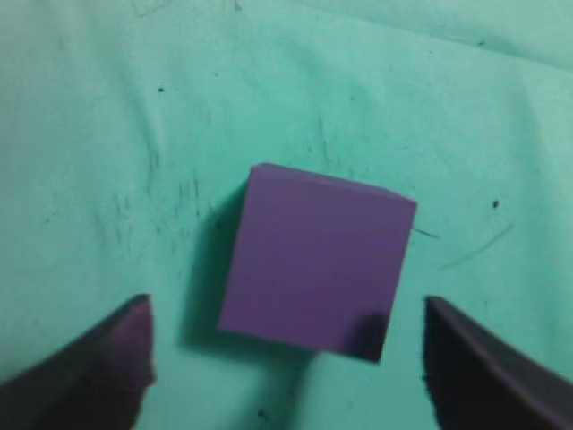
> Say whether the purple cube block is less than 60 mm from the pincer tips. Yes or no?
yes
